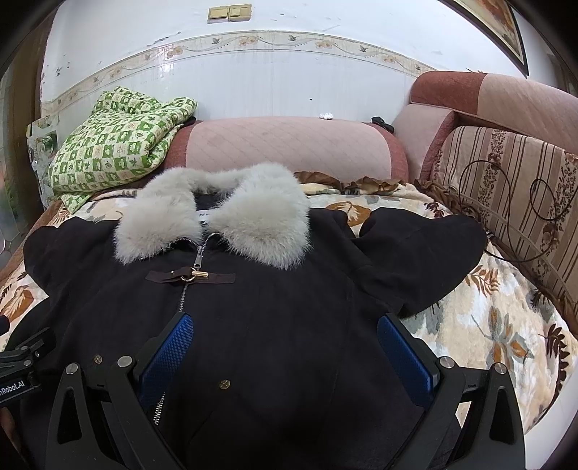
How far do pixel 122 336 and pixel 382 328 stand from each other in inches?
9.43

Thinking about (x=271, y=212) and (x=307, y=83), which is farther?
(x=307, y=83)

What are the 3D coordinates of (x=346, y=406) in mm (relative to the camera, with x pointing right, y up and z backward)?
(47, -122, -136)

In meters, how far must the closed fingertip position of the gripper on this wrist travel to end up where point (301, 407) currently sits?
0.083

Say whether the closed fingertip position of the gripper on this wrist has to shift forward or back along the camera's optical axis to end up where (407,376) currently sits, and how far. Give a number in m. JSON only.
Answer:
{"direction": "back", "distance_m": 0.056}

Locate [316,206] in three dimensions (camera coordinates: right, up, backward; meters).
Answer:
(0.072, 0.099, -0.508)

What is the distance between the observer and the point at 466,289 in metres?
0.272

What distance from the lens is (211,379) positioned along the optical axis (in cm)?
15.1

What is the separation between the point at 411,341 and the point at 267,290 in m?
0.187

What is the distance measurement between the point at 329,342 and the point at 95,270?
1.099 feet

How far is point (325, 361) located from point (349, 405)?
4.7 cm

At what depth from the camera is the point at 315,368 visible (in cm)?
17.0

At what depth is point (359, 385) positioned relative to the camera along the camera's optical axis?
151 mm

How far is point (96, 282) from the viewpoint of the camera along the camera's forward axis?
226 millimetres

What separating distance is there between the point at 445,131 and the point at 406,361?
2.707ft

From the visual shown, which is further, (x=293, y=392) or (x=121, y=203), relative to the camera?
(x=121, y=203)

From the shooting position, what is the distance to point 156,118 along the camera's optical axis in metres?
0.472

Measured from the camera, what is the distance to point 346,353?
183 millimetres

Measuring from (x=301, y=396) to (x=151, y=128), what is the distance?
0.651 metres

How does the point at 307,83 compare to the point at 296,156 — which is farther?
the point at 307,83

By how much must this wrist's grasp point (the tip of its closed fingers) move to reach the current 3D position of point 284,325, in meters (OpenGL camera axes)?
(-0.002, -0.039, -0.083)

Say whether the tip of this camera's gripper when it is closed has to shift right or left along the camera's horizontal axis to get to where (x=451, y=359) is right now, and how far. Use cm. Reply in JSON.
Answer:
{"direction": "right", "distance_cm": 6.6}

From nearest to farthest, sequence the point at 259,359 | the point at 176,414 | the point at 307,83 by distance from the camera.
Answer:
the point at 176,414 < the point at 259,359 < the point at 307,83

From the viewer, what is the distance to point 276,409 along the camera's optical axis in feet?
0.436

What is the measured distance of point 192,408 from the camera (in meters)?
0.126

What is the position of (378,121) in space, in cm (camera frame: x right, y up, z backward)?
(38.3, 52.8, -75.1)

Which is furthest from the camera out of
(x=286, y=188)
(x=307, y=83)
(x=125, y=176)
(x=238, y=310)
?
(x=307, y=83)
